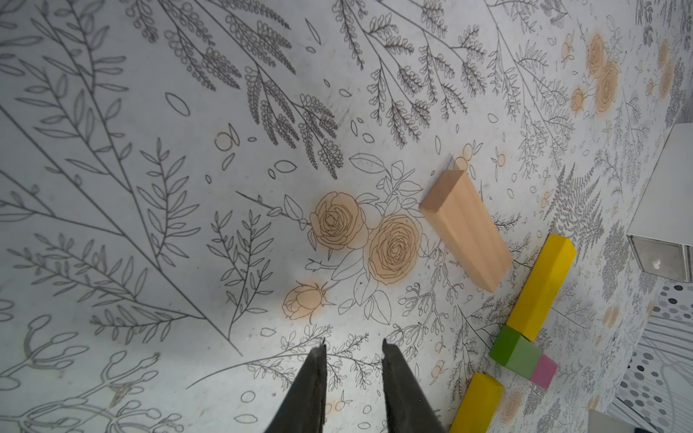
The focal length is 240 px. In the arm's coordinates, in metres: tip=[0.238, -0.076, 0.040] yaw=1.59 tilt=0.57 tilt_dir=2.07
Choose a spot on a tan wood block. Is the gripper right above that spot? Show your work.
Tan wood block: pixel (465, 229)
Going straight down, the gripper lands at: (317, 311)
Offset right in the picture: about 0.091 m
Offset up in the picture: about 0.031 m
Picture right, in the arm's axes = (cos(yaw), sin(yaw)) = (cos(1.59), sin(1.59)) = (-0.019, 1.000)
Picture up, in the arm's axes = (-sin(yaw), cos(yaw)) = (-1.000, -0.019)
Move = offset right * picture right + offset up * picture up = 0.091 * (-0.019, 1.000) + 0.031 * (-1.000, -0.019) = (-0.033, 0.090) m
Target = tip + move = (0.238, -0.076) + (-0.033, 0.090) = (0.205, 0.014) m
Distance to move = sqrt((-0.033)^2 + 0.090^2) = 0.096 m
Lined up (within 0.02 m)? 0.096 >= 0.02, so no
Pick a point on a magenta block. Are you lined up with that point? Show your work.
Magenta block: pixel (543, 371)
Going straight down, the gripper lands at: (317, 311)
Offset right in the picture: about 0.240 m
Offset up in the picture: about -0.134 m
Picture right, in the arm's axes = (cos(yaw), sin(yaw)) = (cos(1.59), sin(1.59)) = (-0.019, 1.000)
Picture up, in the arm's axes = (-sin(yaw), cos(yaw)) = (-1.000, -0.019)
Move = offset right * picture right + offset up * picture up = 0.240 * (-0.019, 1.000) + (-0.134) * (-1.000, -0.019) = (0.129, 0.243) m
Target = tip + move = (0.238, -0.076) + (0.129, 0.243) = (0.367, 0.167) m
Distance to move = sqrt(0.129^2 + 0.243^2) = 0.275 m
Lined up (within 0.02 m)? 0.275 >= 0.02, so no
